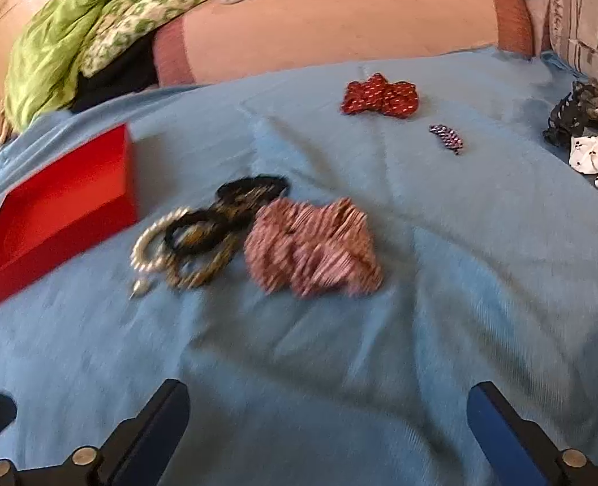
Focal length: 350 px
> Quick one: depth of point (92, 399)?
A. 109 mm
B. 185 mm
B. 185 mm
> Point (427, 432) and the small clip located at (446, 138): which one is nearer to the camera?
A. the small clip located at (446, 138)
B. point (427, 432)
B. point (427, 432)
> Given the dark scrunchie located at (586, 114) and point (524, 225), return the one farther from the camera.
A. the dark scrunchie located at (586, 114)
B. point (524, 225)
A. the dark scrunchie located at (586, 114)
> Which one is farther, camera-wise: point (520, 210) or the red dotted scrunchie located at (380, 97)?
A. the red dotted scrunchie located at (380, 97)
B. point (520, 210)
A. the red dotted scrunchie located at (380, 97)
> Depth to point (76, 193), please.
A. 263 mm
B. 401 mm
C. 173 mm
B. 401 mm
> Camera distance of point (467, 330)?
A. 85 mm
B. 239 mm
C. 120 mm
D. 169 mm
D. 169 mm
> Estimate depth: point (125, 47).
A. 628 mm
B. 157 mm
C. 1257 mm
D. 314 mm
A. 628 mm
